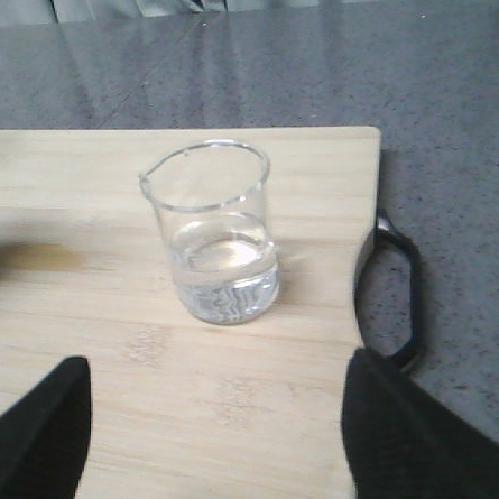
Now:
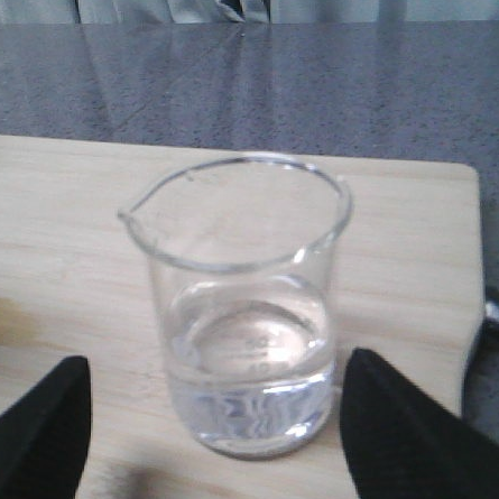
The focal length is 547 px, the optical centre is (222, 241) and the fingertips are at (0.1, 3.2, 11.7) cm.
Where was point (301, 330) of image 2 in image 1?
[251, 245]
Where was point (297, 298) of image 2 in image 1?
[247, 226]
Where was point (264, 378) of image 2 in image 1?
[233, 278]
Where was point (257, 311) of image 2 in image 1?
[224, 235]
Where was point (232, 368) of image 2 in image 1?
[213, 272]
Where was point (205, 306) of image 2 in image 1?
[194, 234]
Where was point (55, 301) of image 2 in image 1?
[91, 242]
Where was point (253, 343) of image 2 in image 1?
[224, 256]
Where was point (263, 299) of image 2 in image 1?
[227, 228]
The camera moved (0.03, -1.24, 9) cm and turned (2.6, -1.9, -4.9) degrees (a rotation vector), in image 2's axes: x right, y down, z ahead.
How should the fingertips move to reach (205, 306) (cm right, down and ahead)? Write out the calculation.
Same point in image 1: (194, 234)
Lens distortion: small
With the camera's turn undone = (194, 234) rotated by (-2.6, 1.9, 4.9) degrees = (212, 257)
Shift in y = 257 − 306 = -49 px
Pixels from centre = 257 − 241 = 16 px
Depth = (focal length × move down − pixels from centre × move ahead) ÷ shift = (547 × (-1.24) − 16 × 9) ÷ (-49) = (-678.28 − 144) ÷ (-49) = -822.28 ÷ (-49) = 16.8 cm
Right of the camera = (x − centre x) × depth ÷ focal length = (205 − 222) × 16.8 ÷ 547 = -0.5 cm
Down from the camera = (y − centre y) × depth ÷ focal length = (306 − 241) × 16.8 ÷ 547 = 2.0 cm
Offset = (right, down, depth) − fingertips = (-0.5, 2.0, 16.8) − (0.1, 3.2, 11.7) = (-0.6, -1.2, 5.1) cm
Between the fingers? no
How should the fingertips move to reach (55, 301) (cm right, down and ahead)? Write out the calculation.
Same point in image 1: (91, 242)
Lens distortion: small
With the camera's turn undone = (91, 242) rotated by (-2.6, 1.9, 4.9) degrees = (109, 256)
Shift in x = 109 − 55 = 54 px
Pixels from centre = 109 − 222 = -113 px
Depth = (focal length × move right − pixels from centre × move ahead) ÷ shift = (547 × 0.03 − (-113) × 9) ÷ 54 = (16.41 − (-1017)) ÷ 54 = 1033.41 ÷ 54 = 19.1 cm
Right of the camera = (x − centre x) × depth ÷ focal length = (55 − 222) × 19.1 ÷ 547 = -5.8 cm
Down from the camera = (y − centre y) × depth ÷ focal length = (301 − 241) × 19.1 ÷ 547 = 2.1 cm
Offset = (right, down, depth) − fingertips = (-5.8, 2.1, 19.1) − (0.1, 3.2, 11.7) = (-5.9, -1.1, 7.4) cm
Between the fingers? no
